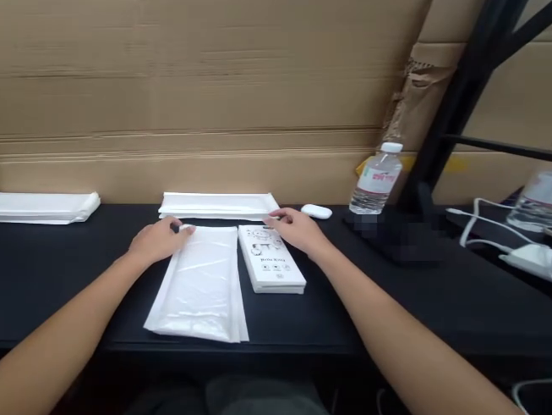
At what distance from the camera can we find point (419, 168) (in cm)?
70.9

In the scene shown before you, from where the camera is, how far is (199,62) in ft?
1.42

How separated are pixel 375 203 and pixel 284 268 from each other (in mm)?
350

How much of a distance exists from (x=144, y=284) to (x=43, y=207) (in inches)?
13.62

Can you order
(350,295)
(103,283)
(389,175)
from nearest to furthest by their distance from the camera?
(103,283) < (350,295) < (389,175)

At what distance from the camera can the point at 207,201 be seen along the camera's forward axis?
583 mm

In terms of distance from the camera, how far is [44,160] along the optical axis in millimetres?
451

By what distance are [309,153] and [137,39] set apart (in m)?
0.48

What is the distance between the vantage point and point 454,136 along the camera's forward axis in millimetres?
660

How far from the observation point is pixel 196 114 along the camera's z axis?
49.7 centimetres

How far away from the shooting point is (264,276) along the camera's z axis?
16.03 inches

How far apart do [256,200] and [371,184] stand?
24.1 centimetres

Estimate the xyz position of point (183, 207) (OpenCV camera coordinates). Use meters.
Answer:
(-0.197, 0.005, 0.550)

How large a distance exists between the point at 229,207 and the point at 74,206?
341mm

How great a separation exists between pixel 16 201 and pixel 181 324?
486 mm

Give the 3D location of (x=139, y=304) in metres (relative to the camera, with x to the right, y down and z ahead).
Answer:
(-0.168, 0.162, 0.325)

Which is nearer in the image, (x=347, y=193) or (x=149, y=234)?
(x=149, y=234)

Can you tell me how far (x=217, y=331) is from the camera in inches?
12.81

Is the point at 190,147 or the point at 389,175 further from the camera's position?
the point at 389,175

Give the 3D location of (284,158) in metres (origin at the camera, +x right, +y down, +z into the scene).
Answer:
(0.020, -0.146, 0.616)

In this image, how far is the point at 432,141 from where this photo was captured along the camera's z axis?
66.6 cm

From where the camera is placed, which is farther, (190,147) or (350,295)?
(190,147)

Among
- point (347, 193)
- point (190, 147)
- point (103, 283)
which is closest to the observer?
point (103, 283)
